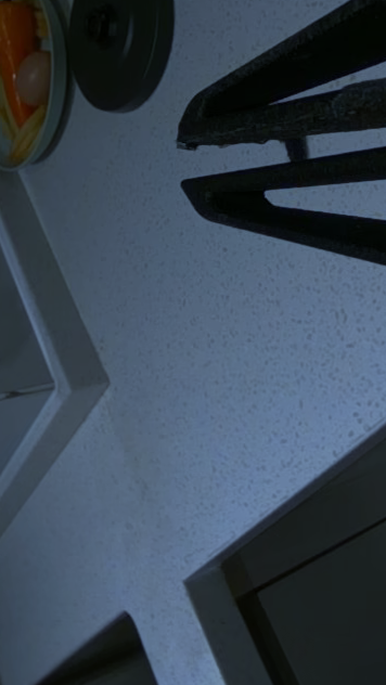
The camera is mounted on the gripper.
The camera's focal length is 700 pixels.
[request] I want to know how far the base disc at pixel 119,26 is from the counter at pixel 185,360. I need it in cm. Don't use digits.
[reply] Twenty-six centimetres
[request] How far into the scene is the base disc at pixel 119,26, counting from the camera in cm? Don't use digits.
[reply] Fifty-one centimetres
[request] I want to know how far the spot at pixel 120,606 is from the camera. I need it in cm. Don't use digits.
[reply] Sixty-seven centimetres
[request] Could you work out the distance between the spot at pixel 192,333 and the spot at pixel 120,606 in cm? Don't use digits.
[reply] Twenty-eight centimetres
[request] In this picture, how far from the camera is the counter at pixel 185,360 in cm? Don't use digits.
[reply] Fifty-four centimetres
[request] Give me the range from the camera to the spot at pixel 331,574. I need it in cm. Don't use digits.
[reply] Sixty-seven centimetres
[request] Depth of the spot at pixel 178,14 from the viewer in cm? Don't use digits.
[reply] Forty-eight centimetres
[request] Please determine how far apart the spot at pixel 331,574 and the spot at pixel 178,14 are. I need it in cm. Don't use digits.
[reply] Fifty-one centimetres
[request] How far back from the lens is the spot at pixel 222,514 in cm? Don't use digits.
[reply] Fifty-four centimetres
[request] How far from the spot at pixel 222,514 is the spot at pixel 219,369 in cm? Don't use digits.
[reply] Eleven centimetres
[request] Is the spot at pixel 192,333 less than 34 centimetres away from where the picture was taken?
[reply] No
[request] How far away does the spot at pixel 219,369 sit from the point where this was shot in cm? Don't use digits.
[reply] Fifty-one centimetres
